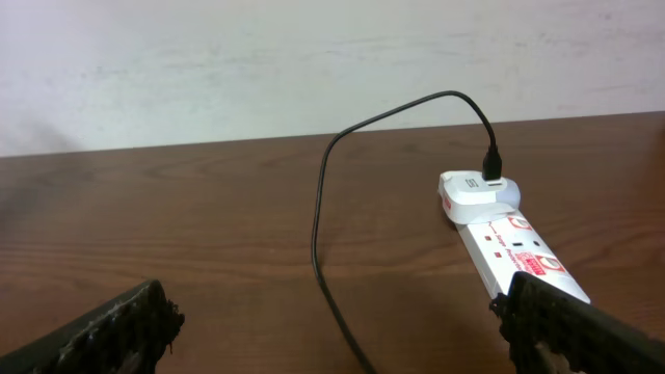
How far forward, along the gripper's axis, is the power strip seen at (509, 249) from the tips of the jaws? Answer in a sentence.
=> Measured along the approach axis, the fingertips are short of the power strip seen at (509, 249) by 178 millimeters.
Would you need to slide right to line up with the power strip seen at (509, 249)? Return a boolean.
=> true
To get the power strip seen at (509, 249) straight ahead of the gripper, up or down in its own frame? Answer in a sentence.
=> For pointing at the power strip seen at (509, 249), the required vertical shift in the gripper's frame is down.
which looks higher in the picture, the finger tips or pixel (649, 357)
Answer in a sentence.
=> The finger tips are higher in the picture.
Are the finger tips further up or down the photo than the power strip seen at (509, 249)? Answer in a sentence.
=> In the photo, the finger tips appear further down.
